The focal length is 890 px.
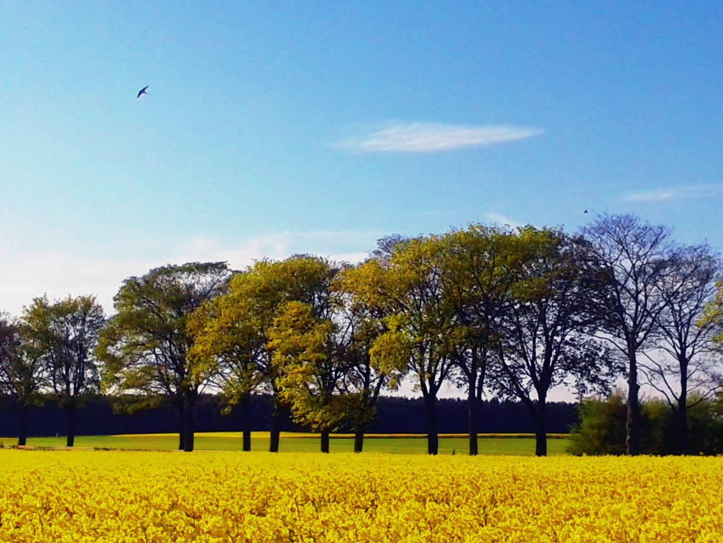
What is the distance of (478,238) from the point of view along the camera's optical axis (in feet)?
117

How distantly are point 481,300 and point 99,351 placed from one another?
2139 cm

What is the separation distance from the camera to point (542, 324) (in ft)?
116

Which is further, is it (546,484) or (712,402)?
(712,402)

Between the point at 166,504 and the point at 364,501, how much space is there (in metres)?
2.42

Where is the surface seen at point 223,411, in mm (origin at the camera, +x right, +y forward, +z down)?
(-6339, 41517, 6517)

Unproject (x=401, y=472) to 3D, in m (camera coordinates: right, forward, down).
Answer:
(0.72, 15.52, 3.54)

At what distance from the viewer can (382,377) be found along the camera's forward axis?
37.3 m

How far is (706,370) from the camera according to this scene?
34965 mm

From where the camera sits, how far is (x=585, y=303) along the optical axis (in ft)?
114

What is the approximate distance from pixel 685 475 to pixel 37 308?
1811 inches

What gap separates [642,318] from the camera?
35099mm

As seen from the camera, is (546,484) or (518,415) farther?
(518,415)

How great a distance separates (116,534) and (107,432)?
5698cm

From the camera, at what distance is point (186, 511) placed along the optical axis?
9.92 m

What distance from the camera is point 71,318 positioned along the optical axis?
5317cm

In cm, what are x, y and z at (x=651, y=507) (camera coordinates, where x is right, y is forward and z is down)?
(330, 991, 269)

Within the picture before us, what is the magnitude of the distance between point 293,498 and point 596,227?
26959 millimetres

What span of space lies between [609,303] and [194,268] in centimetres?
2181

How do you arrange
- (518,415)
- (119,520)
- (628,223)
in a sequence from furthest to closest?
(518,415)
(628,223)
(119,520)

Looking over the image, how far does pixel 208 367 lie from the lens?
40.5m

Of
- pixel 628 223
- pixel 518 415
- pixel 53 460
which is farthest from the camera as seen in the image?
pixel 518 415
